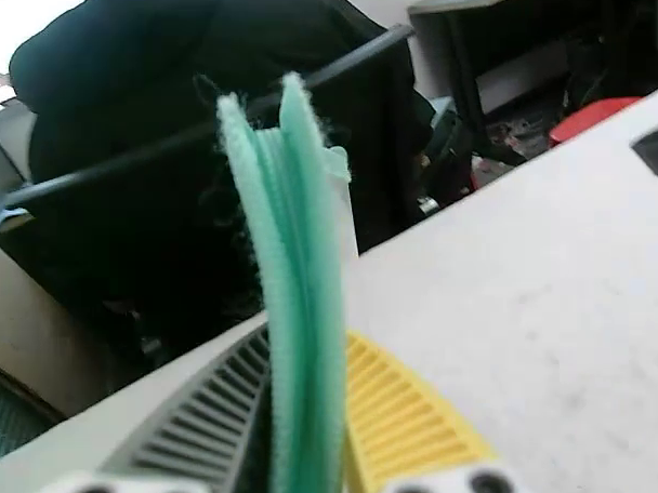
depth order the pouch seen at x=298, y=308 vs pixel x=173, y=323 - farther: pixel x=173, y=323
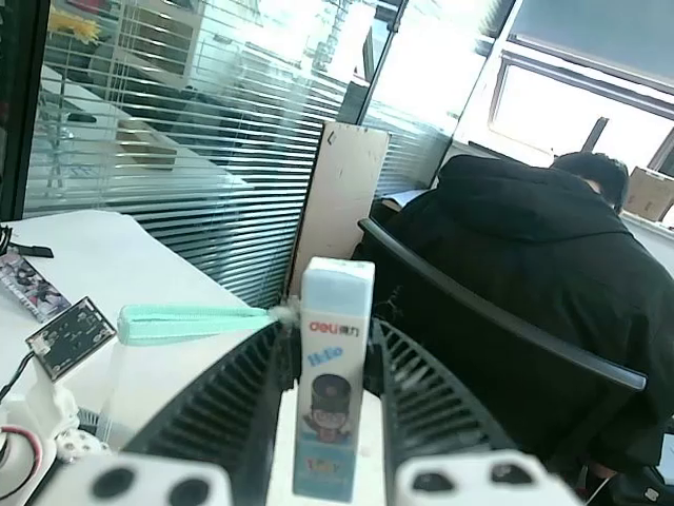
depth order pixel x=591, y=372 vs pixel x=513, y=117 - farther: pixel x=513, y=117
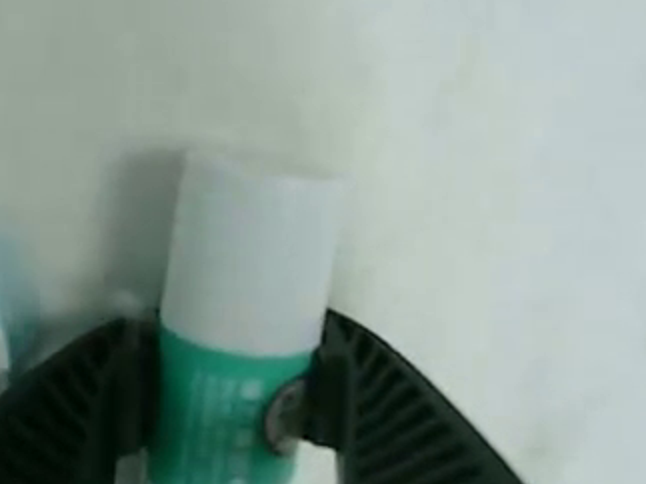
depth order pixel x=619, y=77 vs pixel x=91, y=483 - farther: pixel x=619, y=77
